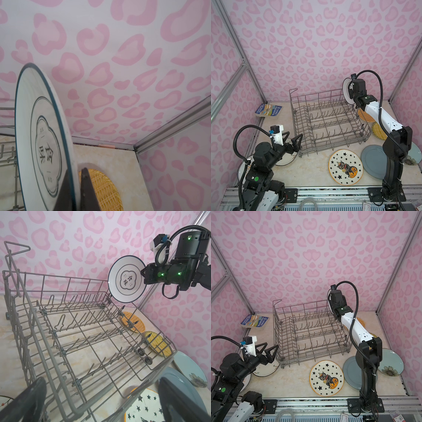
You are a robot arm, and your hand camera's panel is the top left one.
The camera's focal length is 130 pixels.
**Which is further into the scene, point (201, 185) or the white black-rimmed plate at (41, 137)?**
point (201, 185)

**In three-dimensional space, how far apart are point (110, 52) and the white black-rimmed plate at (41, 137) (mm)? Digits only.**
201

**Depth to point (146, 94), please. (Unit: mm) Digits only.**
374

